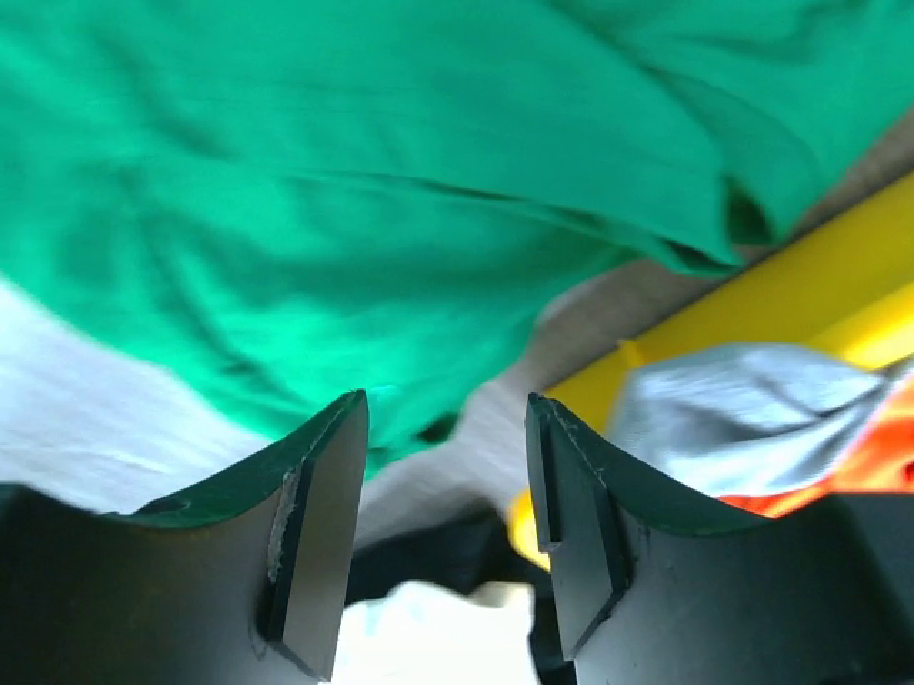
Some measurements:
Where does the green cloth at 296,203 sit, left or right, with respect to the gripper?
left
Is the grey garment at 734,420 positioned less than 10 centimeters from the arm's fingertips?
yes
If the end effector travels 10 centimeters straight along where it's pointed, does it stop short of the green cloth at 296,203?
no
